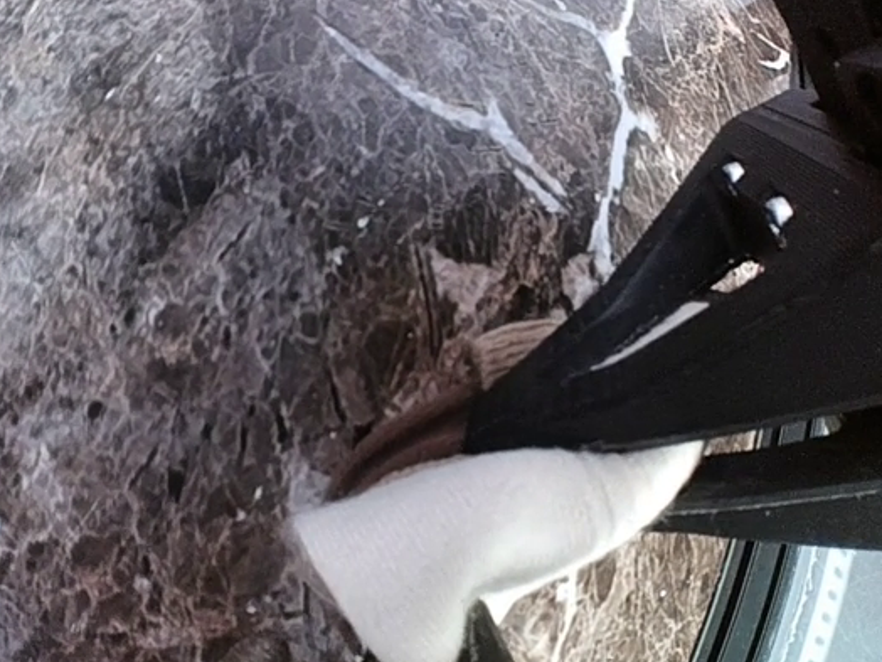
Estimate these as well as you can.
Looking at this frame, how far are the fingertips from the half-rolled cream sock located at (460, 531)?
roughly 2.6 cm
